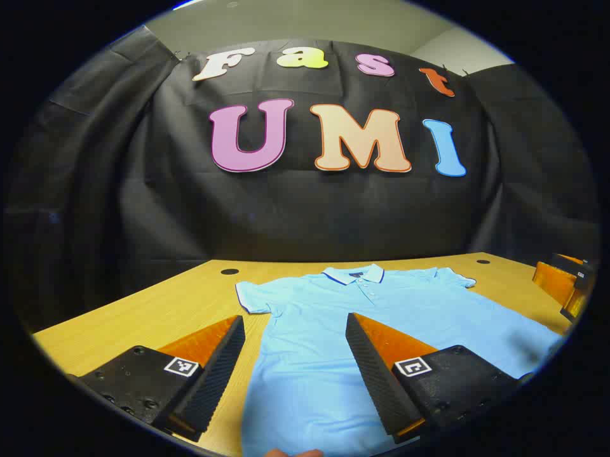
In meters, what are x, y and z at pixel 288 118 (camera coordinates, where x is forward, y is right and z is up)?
(0.588, -0.050, 0.420)

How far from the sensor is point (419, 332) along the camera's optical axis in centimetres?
20.9

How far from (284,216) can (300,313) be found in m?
0.393

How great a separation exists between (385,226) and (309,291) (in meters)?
0.367

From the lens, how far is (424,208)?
1.975ft

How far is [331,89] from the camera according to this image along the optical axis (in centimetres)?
57.9

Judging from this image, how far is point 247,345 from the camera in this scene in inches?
8.07

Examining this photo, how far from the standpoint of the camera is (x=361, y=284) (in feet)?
1.362

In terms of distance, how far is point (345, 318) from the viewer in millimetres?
274

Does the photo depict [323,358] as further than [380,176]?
No

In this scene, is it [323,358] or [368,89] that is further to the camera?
[368,89]

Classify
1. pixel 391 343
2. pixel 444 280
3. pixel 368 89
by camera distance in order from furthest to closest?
pixel 368 89
pixel 444 280
pixel 391 343

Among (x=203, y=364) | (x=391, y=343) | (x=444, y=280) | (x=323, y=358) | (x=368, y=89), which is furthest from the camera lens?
(x=368, y=89)

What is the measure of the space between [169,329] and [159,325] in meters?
0.022

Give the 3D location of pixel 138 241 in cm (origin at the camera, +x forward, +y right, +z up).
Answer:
(57.4, -62.1, -5.2)

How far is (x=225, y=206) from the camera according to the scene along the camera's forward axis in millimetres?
628

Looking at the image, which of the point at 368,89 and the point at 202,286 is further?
the point at 368,89

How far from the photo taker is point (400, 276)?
0.423m

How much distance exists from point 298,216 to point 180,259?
1.488 ft

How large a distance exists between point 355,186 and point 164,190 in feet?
2.144

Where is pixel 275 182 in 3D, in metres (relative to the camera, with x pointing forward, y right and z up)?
(0.614, -0.091, 0.163)

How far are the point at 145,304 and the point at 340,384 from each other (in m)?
0.357

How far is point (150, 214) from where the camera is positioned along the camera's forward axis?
1.912 ft
